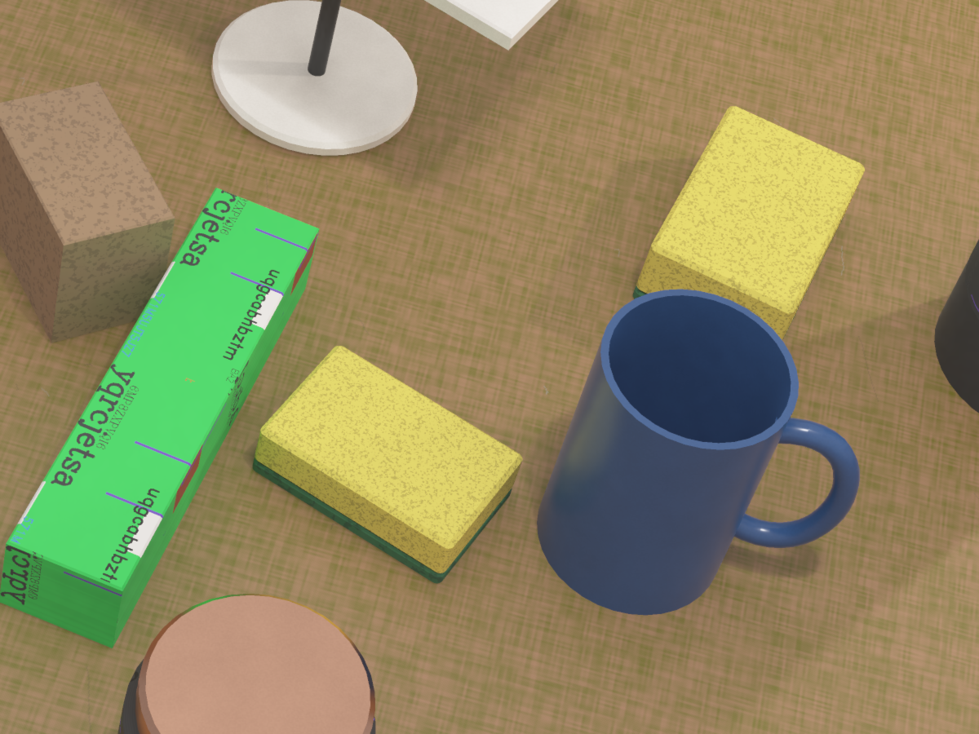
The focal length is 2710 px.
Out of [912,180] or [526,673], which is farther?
[912,180]

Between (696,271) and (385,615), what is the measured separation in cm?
20.8

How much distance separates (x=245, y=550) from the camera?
1.03 meters

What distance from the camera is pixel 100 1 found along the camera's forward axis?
1196 mm

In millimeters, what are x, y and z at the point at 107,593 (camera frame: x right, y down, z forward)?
(-136, 80, 964)

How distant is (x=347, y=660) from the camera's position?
888mm

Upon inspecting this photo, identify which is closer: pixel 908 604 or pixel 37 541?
pixel 37 541

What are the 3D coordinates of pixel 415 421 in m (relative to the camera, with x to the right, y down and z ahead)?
(-0.029, 0.021, 1.050)

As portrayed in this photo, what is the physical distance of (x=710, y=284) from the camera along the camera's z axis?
3.686 ft

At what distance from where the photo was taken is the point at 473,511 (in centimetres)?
102.9

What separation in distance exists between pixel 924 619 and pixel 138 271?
339 millimetres

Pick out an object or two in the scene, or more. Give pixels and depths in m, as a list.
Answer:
- box [157, 420]: 1.009 m
- sponge [753, 218]: 1.145 m

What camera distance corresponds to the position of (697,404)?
3.458 ft

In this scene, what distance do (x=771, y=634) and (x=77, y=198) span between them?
316 millimetres

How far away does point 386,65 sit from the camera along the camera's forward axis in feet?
3.92

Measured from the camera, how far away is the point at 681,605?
1.05 meters

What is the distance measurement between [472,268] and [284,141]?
0.324 ft

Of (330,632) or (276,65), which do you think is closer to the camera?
(330,632)
